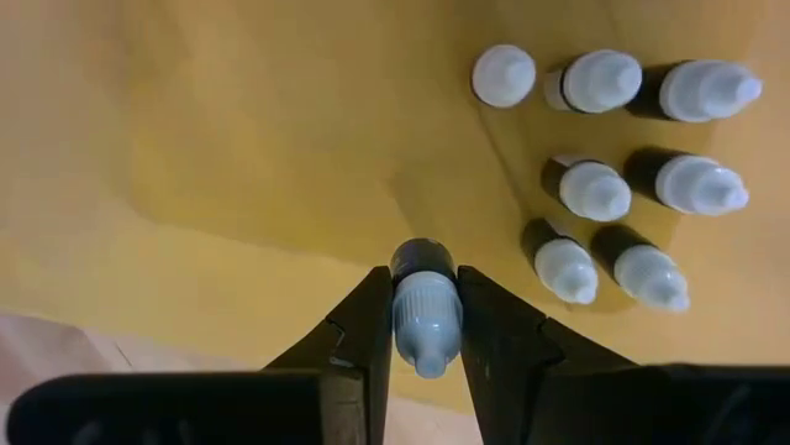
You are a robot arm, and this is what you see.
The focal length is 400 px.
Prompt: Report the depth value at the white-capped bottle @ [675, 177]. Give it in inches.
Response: 5 in

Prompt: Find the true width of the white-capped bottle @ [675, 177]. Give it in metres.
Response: 0.02 m

